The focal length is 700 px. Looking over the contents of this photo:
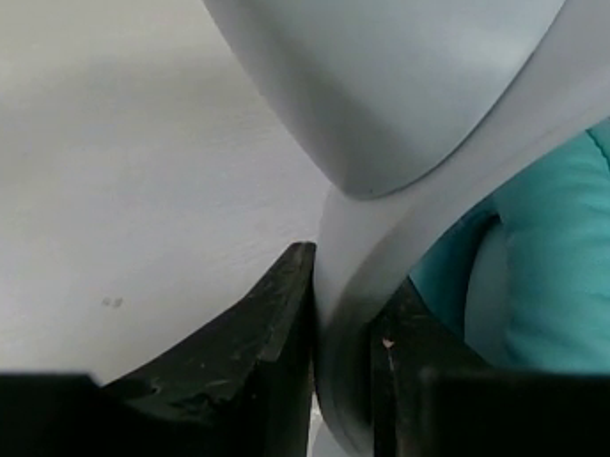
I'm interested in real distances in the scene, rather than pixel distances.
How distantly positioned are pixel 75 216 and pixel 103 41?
0.259ft

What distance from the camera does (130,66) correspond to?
1.051 ft

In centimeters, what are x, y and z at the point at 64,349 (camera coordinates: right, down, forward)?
(-10.7, 5.4, 32.9)

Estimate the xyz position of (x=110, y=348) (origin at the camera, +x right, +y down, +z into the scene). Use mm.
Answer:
(-90, 55, 338)

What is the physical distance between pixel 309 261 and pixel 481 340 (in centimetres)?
3.8

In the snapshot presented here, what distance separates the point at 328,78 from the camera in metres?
0.084

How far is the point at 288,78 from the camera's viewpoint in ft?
0.292

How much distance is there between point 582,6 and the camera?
7.4cm

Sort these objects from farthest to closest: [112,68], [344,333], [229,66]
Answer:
[229,66]
[112,68]
[344,333]

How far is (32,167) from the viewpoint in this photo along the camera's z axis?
309mm

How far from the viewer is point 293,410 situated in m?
0.108

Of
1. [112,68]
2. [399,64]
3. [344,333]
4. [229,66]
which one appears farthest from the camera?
[229,66]

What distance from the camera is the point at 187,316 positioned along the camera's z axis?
0.354 m

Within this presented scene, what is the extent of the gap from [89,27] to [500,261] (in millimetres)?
254

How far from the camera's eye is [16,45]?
0.298 meters

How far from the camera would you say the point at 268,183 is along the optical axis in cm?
36.2

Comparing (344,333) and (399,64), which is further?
(344,333)

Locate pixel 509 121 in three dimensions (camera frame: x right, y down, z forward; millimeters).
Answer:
(23, -12, 77)

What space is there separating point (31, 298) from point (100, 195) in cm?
5.3

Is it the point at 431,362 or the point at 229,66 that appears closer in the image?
the point at 431,362

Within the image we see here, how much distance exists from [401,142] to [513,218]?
28mm

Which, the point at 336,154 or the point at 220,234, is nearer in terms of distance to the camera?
the point at 336,154
